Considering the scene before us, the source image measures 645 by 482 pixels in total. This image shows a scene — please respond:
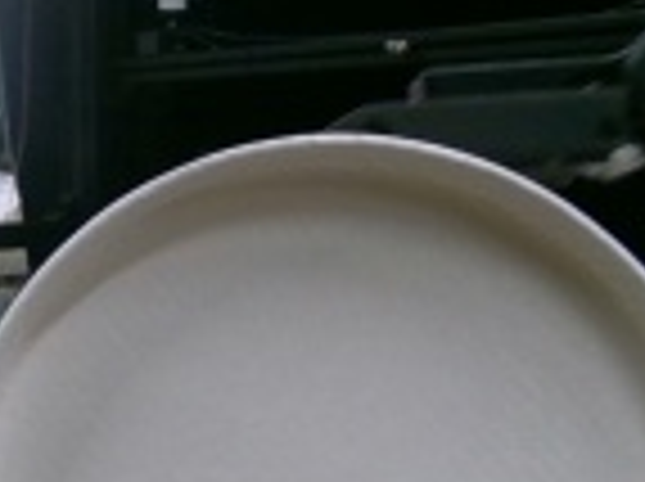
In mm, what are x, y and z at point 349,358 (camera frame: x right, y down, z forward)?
(2, 10, 82)

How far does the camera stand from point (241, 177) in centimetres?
8.2

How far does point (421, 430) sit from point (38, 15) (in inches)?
58.06

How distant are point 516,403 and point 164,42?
1442 millimetres

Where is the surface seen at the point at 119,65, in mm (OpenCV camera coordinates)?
(-302, -257, 1450)

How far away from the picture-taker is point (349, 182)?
0.276ft

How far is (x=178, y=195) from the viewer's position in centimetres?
8.1

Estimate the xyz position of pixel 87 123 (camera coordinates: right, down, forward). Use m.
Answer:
(-0.343, -0.169, 1.418)

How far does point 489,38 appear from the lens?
123.5 centimetres

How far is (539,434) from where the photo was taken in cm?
8.2

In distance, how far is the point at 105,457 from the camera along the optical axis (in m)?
0.08

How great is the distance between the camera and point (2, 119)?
7.062 ft

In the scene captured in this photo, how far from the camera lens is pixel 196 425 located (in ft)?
0.26

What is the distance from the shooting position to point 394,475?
8.0cm

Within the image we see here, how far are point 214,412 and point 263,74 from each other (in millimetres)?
1315

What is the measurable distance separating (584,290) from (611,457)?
0.045 feet
